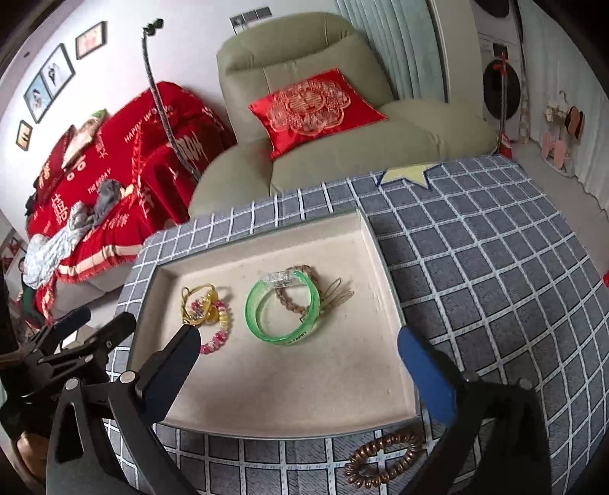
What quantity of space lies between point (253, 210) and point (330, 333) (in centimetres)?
24.0

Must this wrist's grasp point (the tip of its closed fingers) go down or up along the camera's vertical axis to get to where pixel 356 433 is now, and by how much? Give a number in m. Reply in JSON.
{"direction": "down", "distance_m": 0.076}

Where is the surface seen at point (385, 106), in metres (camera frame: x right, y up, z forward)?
(0.359, 0.631, 0.763)

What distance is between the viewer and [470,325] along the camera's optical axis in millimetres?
161

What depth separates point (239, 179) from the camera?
603mm

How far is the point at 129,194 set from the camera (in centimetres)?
106.4

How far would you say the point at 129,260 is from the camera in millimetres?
914

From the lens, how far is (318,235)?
26.9cm

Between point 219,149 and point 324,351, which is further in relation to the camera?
point 219,149

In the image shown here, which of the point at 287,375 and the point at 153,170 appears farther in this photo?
the point at 153,170

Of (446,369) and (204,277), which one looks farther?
(204,277)

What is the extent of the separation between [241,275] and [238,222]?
4.63 inches

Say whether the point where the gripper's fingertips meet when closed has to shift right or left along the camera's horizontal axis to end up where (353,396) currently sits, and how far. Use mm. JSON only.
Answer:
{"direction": "right", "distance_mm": 42}

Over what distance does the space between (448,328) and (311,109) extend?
775 mm

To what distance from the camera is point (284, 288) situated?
0.243 metres

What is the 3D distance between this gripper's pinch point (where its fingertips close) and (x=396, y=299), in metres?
0.085

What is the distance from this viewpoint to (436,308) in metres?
0.184

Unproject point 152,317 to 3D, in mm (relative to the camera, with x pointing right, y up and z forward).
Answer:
(-195, -76, 262)

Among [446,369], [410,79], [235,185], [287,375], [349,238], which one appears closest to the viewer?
[446,369]

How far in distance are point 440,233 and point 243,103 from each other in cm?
102.0

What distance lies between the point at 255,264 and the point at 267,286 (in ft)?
0.171

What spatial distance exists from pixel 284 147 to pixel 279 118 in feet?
0.446

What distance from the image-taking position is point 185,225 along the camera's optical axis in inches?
15.78

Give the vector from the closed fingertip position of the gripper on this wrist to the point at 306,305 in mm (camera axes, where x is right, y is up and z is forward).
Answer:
(7, -7, 93)

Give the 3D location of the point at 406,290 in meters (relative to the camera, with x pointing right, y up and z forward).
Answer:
(0.103, -0.029, 0.205)

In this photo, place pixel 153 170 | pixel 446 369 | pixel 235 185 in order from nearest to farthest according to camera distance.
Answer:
pixel 446 369
pixel 235 185
pixel 153 170

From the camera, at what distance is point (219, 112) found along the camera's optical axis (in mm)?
1224
